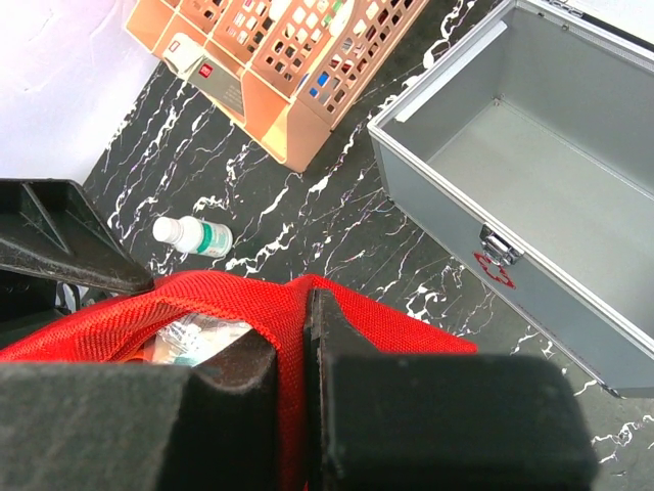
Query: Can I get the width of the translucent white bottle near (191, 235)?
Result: 4.3 centimetres
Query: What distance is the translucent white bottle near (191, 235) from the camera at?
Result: 48.3 centimetres
